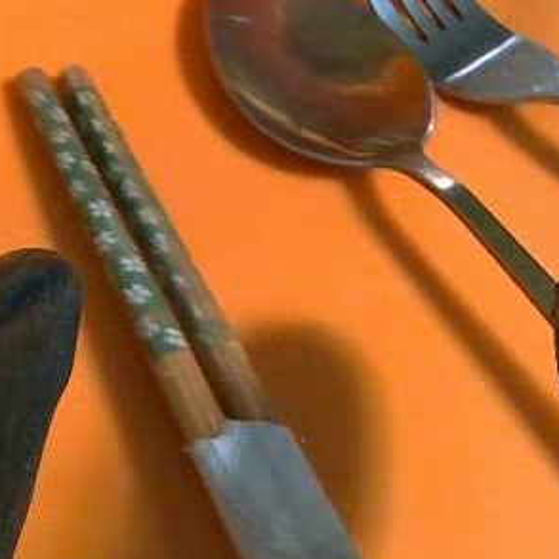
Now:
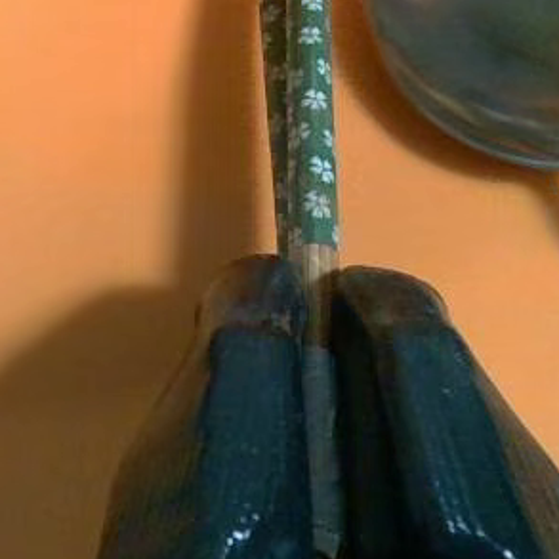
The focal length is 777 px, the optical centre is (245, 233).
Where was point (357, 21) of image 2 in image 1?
[199, 39]
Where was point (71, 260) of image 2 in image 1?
out of view
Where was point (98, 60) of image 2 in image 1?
out of view
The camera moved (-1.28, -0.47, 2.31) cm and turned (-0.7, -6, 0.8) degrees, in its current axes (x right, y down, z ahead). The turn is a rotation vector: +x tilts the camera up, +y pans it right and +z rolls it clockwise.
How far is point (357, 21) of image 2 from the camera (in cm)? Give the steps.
In image 1: (199, 39)
Lens distortion: small
Corrected for the turn = (199, 39) rotated by (0.7, 6, -0.8) degrees = (278, 29)
Parallax in x = 278 − 357 = -79 px
Pixels from centre = 278 − 245 = 33 px
Depth = (focal length × move right − pixels from centre × move ahead) / parallax = (777 × (-1.28) − 33 × 2.31) / (-79) = (-994.56 − 76.23) / (-79) = -1070.79 / (-79) = 13.6 cm
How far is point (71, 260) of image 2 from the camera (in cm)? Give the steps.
In image 1: out of view, so can't triangulate
Estimated depth ≈ 11.4 cm
